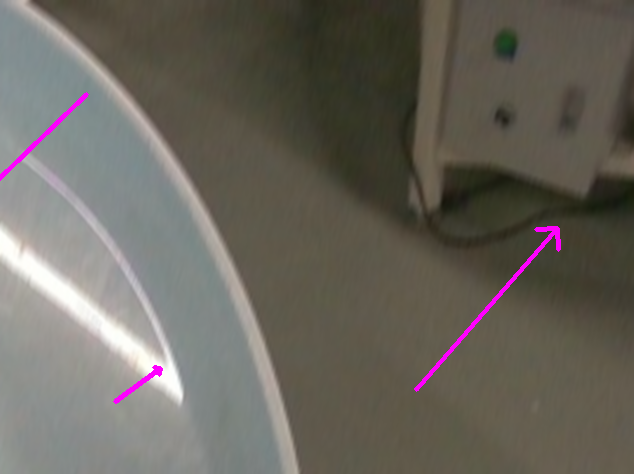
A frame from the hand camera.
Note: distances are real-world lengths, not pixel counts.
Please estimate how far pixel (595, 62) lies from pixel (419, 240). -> roughly 0.45m
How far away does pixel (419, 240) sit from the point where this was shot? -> roughly 1.73m
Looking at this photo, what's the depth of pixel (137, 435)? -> roughly 0.10m
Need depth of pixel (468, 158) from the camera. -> roughly 1.62m
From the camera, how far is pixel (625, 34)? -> roughly 1.39m
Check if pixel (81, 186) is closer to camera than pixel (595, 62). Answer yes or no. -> yes
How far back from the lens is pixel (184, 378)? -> roughly 0.10m
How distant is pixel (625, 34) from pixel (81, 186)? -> roughly 1.38m
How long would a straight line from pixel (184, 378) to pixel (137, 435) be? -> roughly 0.01m
